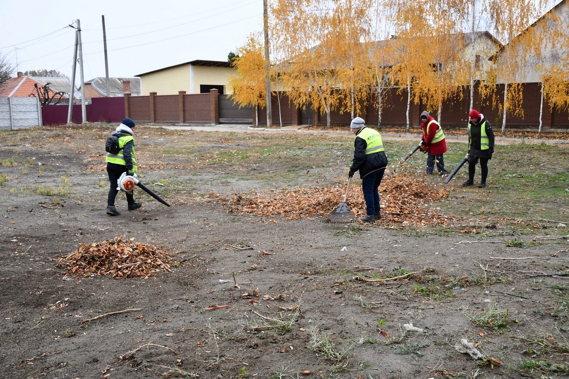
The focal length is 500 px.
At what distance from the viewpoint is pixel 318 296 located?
5250 mm

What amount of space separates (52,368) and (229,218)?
548cm

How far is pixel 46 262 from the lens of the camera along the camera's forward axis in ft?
20.9

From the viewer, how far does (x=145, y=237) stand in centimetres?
792

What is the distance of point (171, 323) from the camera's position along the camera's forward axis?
4.70 metres

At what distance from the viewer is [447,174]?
12773mm

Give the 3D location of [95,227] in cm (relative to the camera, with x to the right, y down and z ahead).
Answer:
(-315, 64, 834)

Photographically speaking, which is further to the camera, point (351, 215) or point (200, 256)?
point (351, 215)

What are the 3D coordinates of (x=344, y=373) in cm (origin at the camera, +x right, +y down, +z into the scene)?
(45, 138, 374)

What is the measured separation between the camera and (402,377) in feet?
12.0

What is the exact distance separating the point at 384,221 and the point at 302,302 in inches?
148

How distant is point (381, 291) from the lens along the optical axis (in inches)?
210

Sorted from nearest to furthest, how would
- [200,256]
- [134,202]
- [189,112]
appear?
1. [200,256]
2. [134,202]
3. [189,112]

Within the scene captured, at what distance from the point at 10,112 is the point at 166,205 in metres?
29.1

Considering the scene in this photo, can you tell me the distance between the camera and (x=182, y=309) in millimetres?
5047

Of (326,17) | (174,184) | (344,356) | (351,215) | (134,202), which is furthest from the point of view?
(326,17)

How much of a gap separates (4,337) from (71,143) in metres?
18.8

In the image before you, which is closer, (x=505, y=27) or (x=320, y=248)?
(x=320, y=248)

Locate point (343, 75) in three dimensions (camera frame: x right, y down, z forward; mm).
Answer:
(3280, -6387, 28062)

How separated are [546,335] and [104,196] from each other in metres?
9.33

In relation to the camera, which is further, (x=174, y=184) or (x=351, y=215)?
(x=174, y=184)

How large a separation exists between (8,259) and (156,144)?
16.6 metres

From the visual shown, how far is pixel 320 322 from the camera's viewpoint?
15.1 ft
